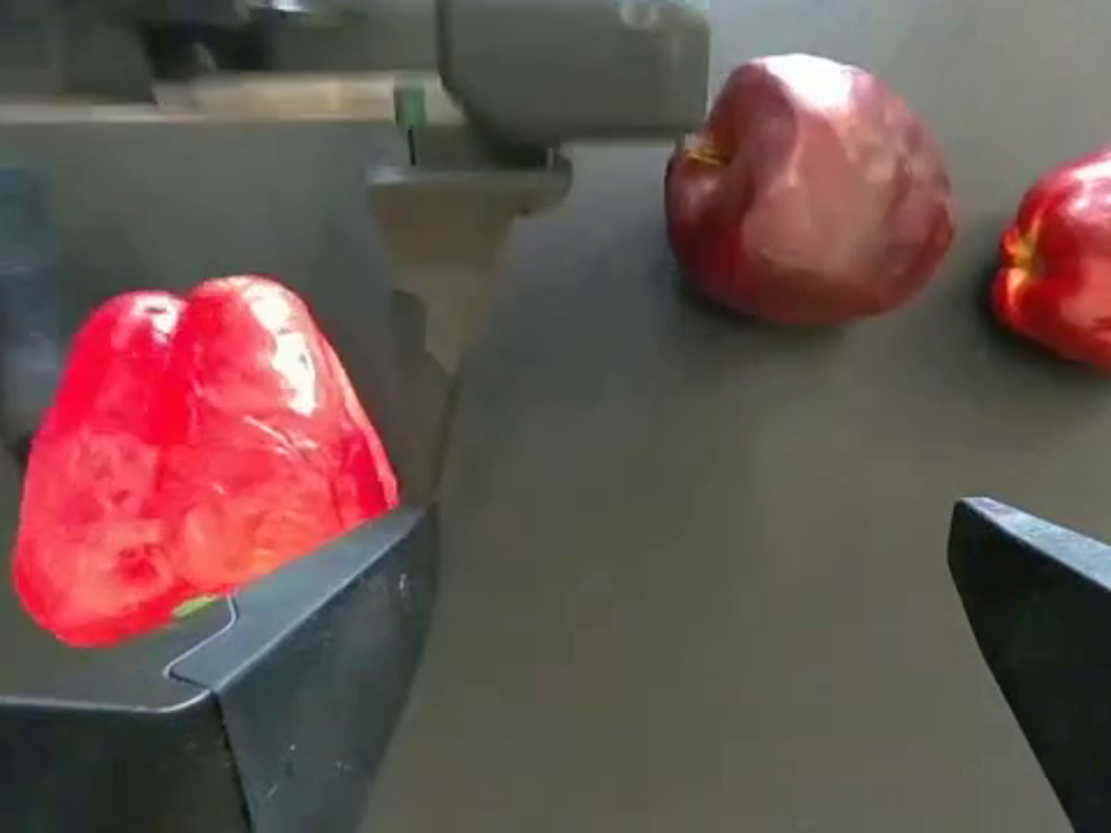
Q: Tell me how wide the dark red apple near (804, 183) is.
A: ~74 millimetres.
